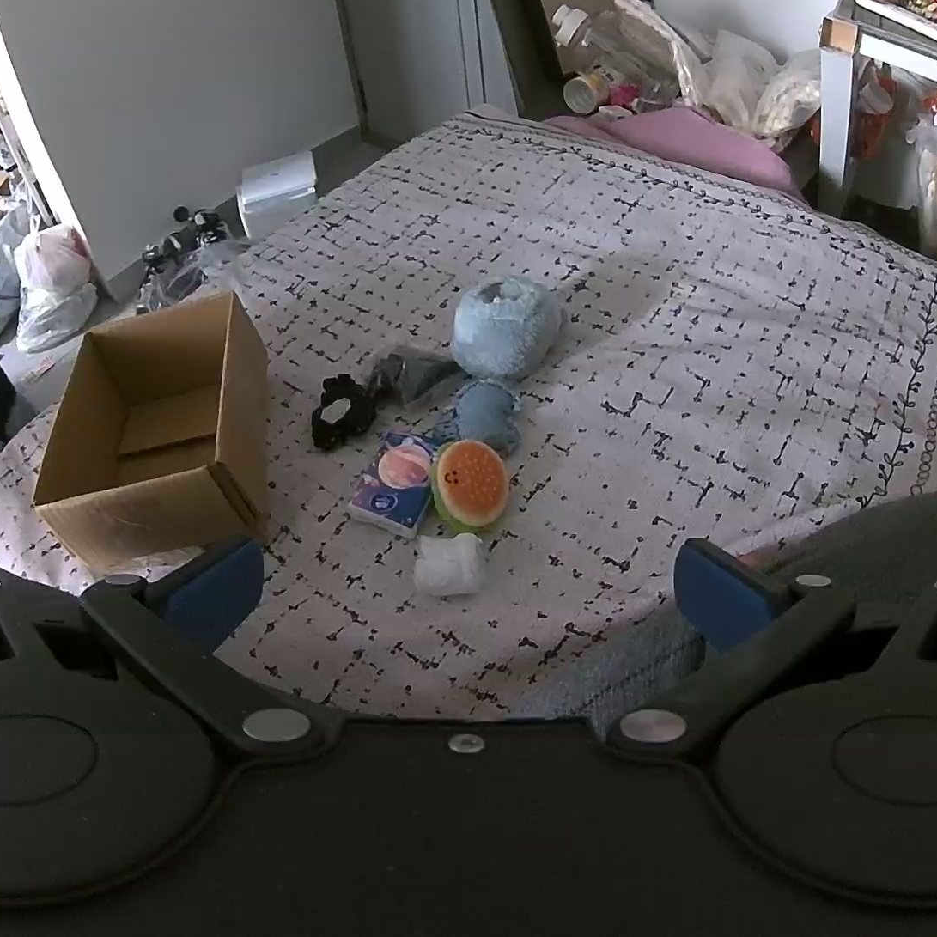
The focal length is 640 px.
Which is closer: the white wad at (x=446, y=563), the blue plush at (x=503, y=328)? The white wad
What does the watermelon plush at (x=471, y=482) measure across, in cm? ~5.1 centimetres
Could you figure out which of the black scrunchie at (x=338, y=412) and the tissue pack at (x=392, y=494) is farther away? The black scrunchie
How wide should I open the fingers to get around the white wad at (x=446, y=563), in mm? ~45 millimetres
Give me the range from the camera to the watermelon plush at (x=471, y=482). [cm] ~42.3 centimetres
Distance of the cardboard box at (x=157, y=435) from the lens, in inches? ~21.0 inches
